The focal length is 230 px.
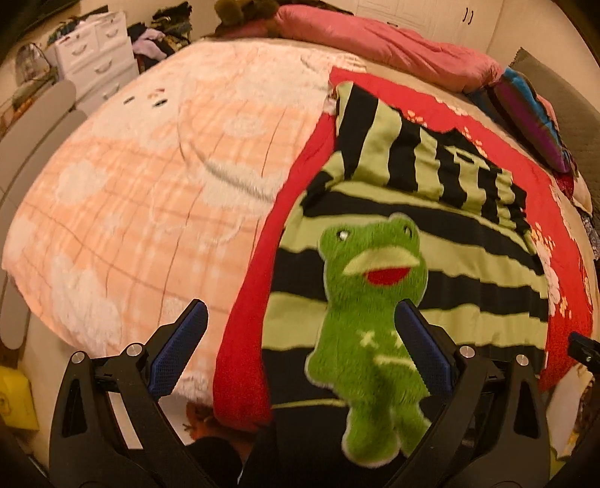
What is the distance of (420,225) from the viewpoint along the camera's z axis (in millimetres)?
223

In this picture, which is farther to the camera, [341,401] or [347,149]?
[347,149]

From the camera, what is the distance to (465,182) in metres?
0.276

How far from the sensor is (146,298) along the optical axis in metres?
0.174

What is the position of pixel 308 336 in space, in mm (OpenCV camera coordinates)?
(6, 67, 151)

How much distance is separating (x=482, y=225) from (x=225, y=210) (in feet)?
1.058

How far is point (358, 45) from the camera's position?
596 mm

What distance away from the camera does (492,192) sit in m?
0.266

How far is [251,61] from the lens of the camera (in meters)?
0.481

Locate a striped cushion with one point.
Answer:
(532, 116)

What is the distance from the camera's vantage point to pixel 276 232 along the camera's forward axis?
0.676ft

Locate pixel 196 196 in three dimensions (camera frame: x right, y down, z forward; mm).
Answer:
(-113, -47, 234)

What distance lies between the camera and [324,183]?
0.229m

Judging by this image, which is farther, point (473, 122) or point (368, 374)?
point (473, 122)

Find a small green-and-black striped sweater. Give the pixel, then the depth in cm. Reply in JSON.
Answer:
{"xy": [431, 255], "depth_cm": 21.0}

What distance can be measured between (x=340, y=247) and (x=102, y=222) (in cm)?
27.4

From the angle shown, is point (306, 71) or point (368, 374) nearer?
point (368, 374)

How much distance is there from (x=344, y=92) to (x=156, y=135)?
0.299m

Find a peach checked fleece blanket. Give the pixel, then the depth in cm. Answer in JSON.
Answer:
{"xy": [149, 187], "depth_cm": 23.7}

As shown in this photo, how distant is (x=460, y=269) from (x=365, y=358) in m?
0.167
